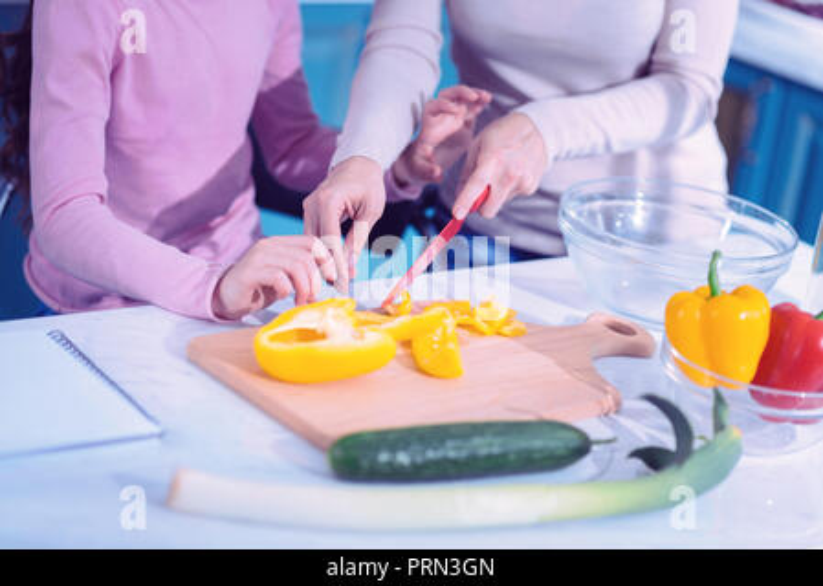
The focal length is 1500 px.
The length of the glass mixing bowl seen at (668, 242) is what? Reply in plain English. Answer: Maybe 0.23 m.
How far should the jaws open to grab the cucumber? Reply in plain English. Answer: Somewhere near 0.04 m.
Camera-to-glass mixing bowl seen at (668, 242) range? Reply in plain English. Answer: It's about 1.53 m away.
